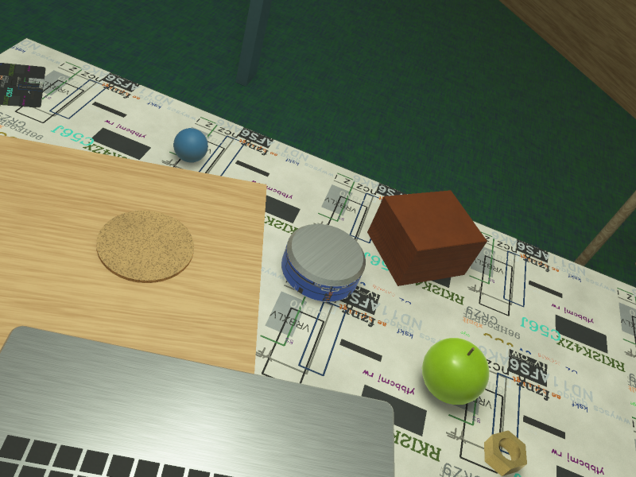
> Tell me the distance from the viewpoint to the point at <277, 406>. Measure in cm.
49.7
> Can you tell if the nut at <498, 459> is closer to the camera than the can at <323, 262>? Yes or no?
yes
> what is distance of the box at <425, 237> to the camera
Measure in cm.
62.2
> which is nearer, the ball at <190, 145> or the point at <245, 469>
point at <245, 469>
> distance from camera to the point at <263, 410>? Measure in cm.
49.1
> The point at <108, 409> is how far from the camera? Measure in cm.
45.8
